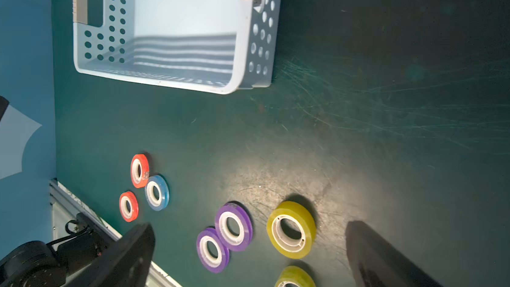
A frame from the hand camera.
side shift to align with the back yellowish roll located at (292,248)	Right by 51 millimeters
the back yellowish roll located at (292,248) z distance from camera	218 millimeters
Cam view up-or-down from the gripper axis for the back yellowish roll located at (292,248)	Down
